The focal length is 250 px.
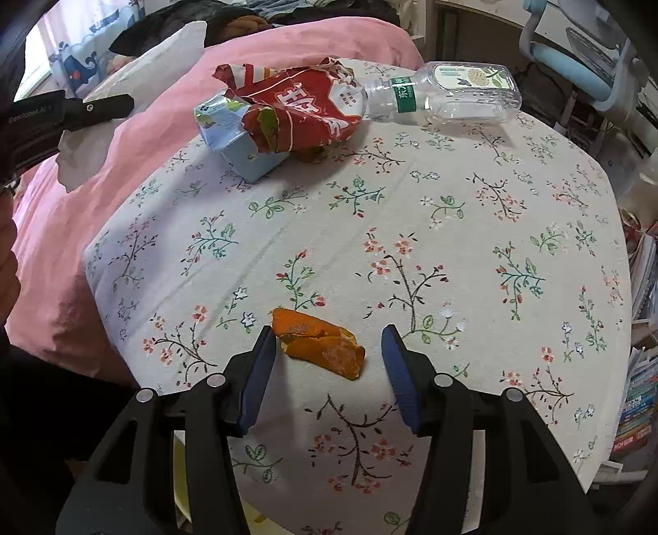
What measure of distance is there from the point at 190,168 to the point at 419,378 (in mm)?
257

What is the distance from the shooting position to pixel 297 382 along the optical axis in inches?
4.58

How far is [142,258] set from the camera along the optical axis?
164 millimetres

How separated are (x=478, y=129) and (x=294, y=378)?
291 mm

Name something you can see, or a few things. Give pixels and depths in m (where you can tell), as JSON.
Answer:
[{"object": "blanket", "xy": [165, 136], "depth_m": 0.240}, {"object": "table", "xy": [494, 206], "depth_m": 0.159}, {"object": "bottle", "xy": [448, 95], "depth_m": 0.173}, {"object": "tissue", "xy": [152, 68]}, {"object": "red snack bag", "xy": [300, 107]}, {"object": "carton", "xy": [239, 144], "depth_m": 0.156}]

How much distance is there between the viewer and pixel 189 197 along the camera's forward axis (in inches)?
7.57

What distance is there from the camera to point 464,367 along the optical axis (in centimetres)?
11.0

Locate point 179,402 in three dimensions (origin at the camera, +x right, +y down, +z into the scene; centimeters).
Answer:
(-5.1, 4.6, 6.7)

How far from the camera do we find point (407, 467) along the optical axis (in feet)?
0.29

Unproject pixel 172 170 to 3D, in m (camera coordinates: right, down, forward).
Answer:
(-0.163, -0.103, 0.217)

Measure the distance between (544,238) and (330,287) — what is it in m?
0.17

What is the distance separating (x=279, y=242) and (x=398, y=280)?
0.08m

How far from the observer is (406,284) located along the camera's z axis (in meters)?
0.14

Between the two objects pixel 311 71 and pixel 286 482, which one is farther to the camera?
pixel 311 71

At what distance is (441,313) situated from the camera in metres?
0.13

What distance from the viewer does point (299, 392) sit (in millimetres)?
114

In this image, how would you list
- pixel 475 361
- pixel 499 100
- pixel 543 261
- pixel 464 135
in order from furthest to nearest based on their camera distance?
pixel 464 135
pixel 499 100
pixel 543 261
pixel 475 361

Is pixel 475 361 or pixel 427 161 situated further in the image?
pixel 427 161
